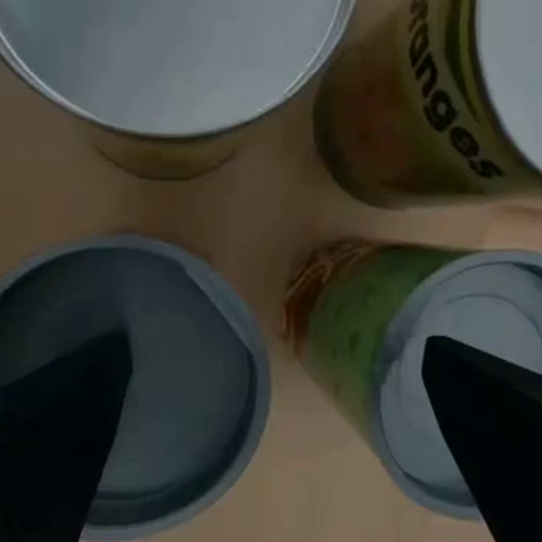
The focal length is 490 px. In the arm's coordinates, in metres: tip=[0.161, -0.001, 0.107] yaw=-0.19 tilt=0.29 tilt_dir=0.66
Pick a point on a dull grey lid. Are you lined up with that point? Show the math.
Dull grey lid: pixel (508, 301)
Going straight down, the gripper lands at: (273, 351)
Error right in the picture ≈ 0.057 m
Error up in the picture ≈ 0.011 m
Picture right, in the arm's axes = (cos(yaw), sin(yaw)) = (cos(-0.19), sin(-0.19)) = (0.982, -0.189)
Picture up, in the arm's axes = (-sin(yaw), cos(yaw)) = (0.189, 0.982)
Move = error right × picture right + error up × picture up = 0.057 × (0.982, -0.189) + 0.011 × (0.189, 0.982) = (0.058, 0.000) m
Goal = tip + move = (0.161, -0.001) + (0.058, 0.000) = (0.219, -0.001) m
Distance to move = √(0.058² + 0.000²) = 0.058 m
Lined up (within 0.02 m)? 0.058 ≥ 0.02, so no
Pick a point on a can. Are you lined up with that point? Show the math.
Can: pixel (380, 295)
Going straight down, the gripper lands at: (273, 351)
Error right in the picture ≈ 0.026 m
Error up in the picture ≈ 0.012 m
Picture right, in the arm's axes = (cos(yaw), sin(yaw)) = (cos(-0.19), sin(-0.19)) = (0.982, -0.189)
Picture up, in the arm's axes = (-sin(yaw), cos(yaw)) = (0.189, 0.982)
Move = error right × picture right + error up × picture up = 0.026 × (0.982, -0.189) + 0.012 × (0.189, 0.982) = (0.028, 0.007) m
Goal = tip + move = (0.161, -0.001) + (0.028, 0.007) = (0.189, 0.006) m
Distance to move = √(0.028² + 0.007²) = 0.029 m
Lined up (within 0.02 m)? 0.029 ≥ 0.02, so no
